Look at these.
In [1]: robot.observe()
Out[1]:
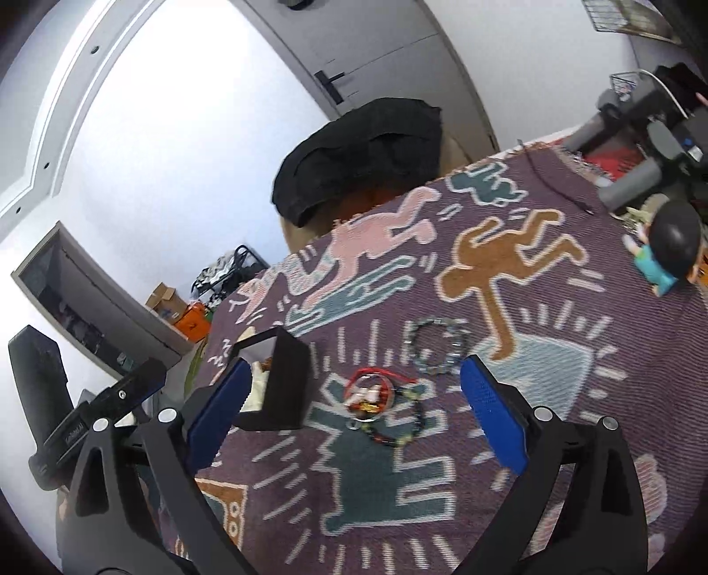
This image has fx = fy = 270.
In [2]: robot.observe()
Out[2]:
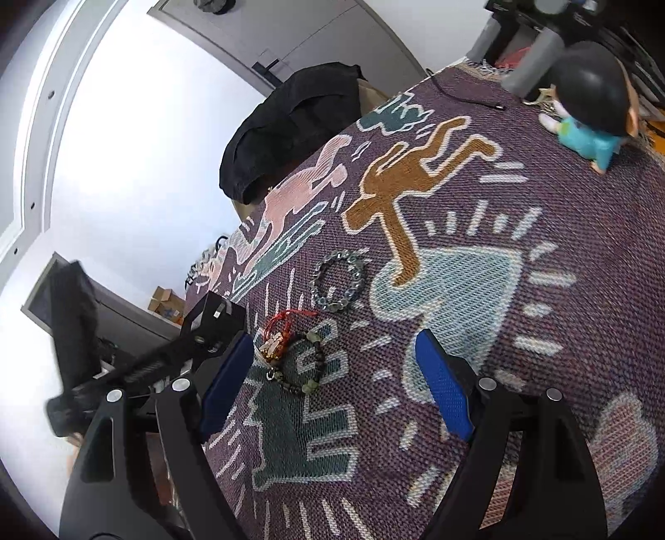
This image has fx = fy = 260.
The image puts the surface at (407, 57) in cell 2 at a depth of 1.178 meters.
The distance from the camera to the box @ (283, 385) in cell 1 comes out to 0.287 meters.
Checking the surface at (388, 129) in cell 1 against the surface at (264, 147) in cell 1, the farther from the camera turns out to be the surface at (264, 147) in cell 1.
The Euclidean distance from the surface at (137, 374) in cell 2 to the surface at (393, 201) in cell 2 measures 0.248 meters.
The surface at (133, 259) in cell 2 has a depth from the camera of 1.948 meters.
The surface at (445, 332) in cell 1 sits 0.262 meters from the camera.
